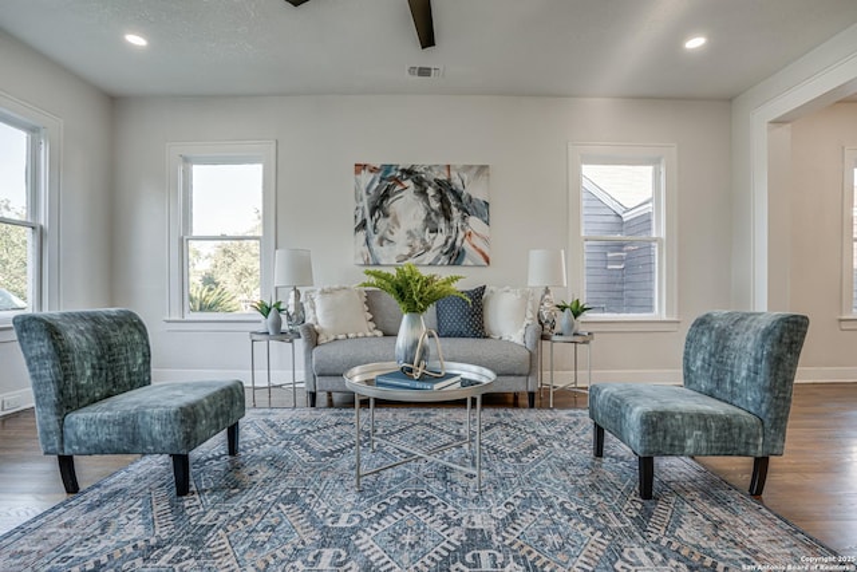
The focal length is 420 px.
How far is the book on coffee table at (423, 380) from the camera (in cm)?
189.2
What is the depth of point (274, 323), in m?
3.41
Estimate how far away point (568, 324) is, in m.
3.46
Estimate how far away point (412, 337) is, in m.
2.06
